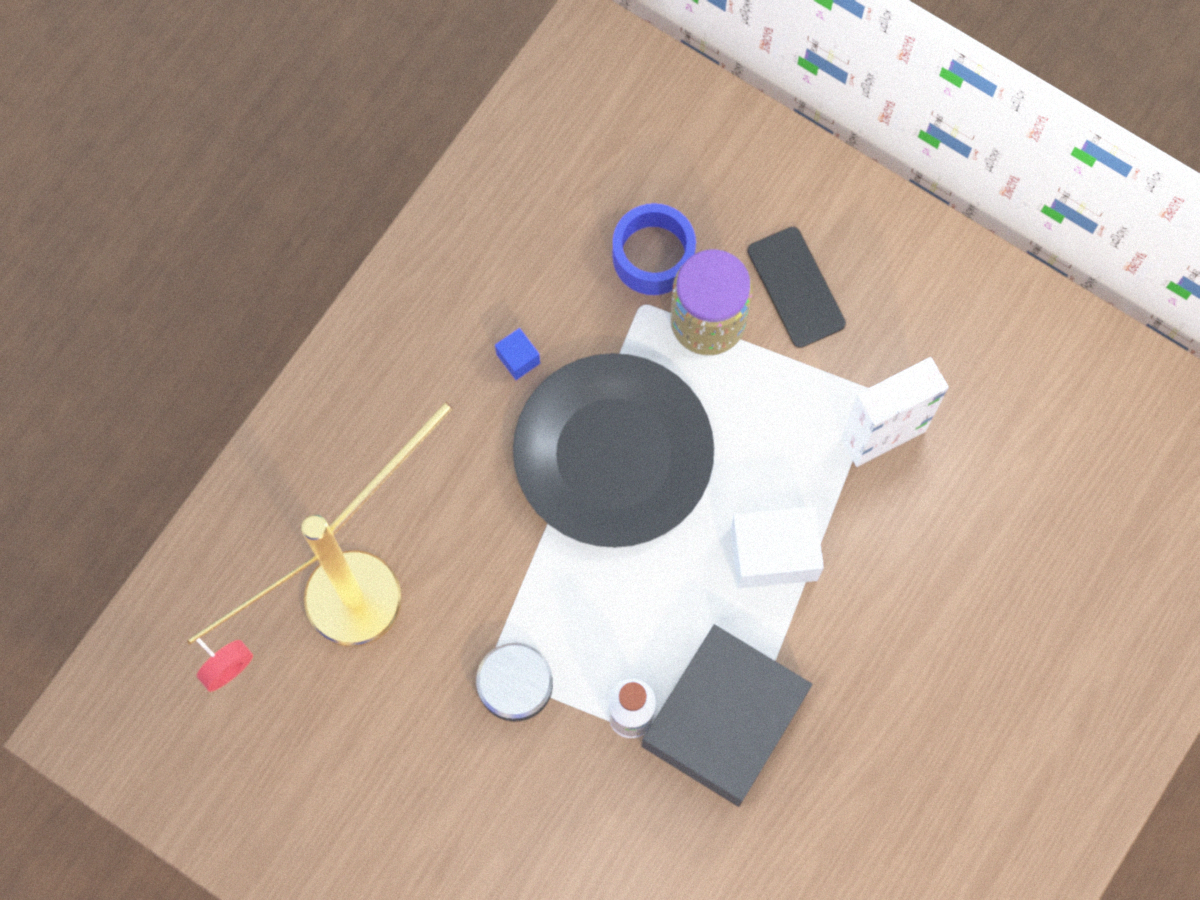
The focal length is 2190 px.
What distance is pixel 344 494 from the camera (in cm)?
253.0

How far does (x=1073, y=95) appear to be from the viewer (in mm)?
3362

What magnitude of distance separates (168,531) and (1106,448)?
42.79 inches

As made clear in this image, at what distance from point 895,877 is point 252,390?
51.16 inches

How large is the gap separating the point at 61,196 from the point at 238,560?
1.036 metres

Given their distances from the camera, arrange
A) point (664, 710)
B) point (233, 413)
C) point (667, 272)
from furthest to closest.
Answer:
point (233, 413), point (667, 272), point (664, 710)

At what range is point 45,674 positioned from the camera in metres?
3.124

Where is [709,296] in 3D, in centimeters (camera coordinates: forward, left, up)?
(245.5, -12.2, 17.2)

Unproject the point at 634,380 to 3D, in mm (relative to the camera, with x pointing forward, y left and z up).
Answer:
(2553, -40, 81)

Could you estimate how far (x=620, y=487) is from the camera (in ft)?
8.292

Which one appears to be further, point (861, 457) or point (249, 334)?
point (249, 334)

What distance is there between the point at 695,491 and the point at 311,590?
0.451 metres

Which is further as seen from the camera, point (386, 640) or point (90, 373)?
point (90, 373)

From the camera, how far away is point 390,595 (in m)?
2.484

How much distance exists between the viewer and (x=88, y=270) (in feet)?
10.783

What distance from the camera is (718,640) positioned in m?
2.419

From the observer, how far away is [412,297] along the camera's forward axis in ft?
8.511
